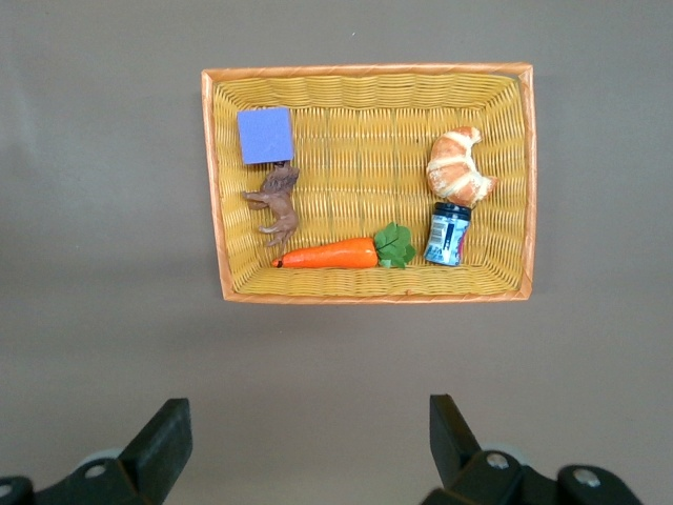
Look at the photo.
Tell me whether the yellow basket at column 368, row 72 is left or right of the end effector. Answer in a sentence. The lateral correction needed for the yellow basket at column 368, row 72 is to the right.
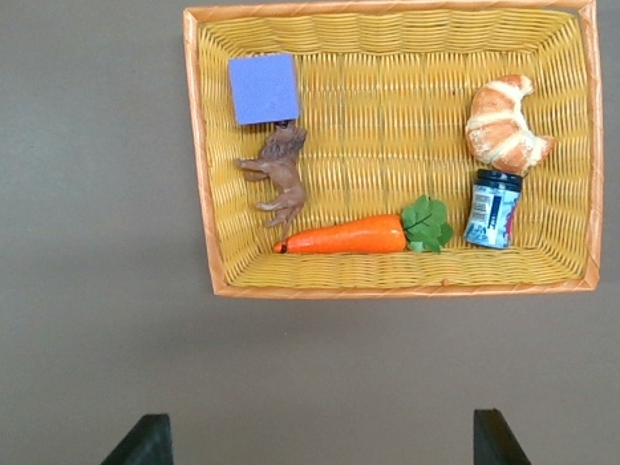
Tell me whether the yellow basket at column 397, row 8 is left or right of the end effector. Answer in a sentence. The lateral correction needed for the yellow basket at column 397, row 8 is to the right.
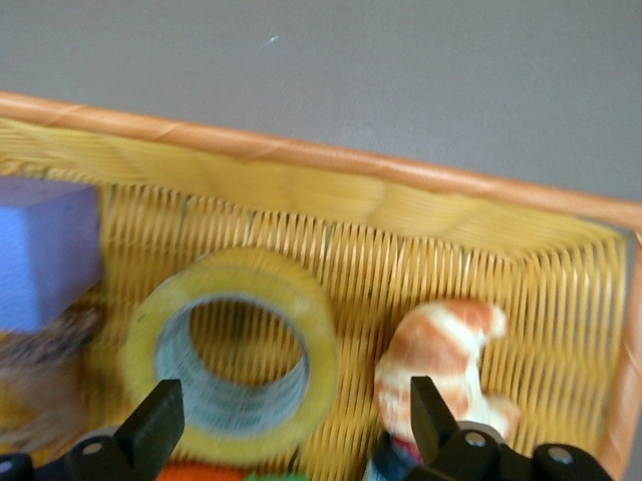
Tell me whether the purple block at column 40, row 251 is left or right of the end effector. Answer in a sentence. The lateral correction needed for the purple block at column 40, row 251 is to the left.
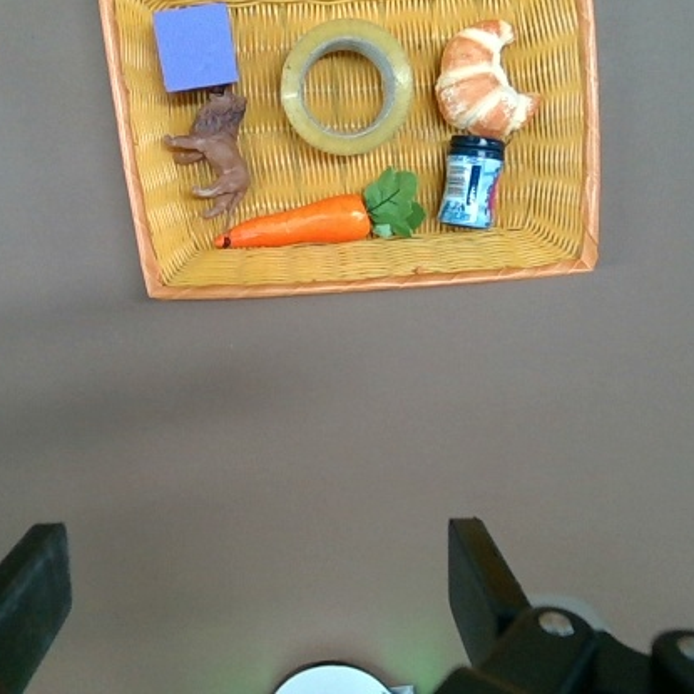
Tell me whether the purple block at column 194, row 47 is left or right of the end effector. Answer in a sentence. The lateral correction needed for the purple block at column 194, row 47 is to the left.
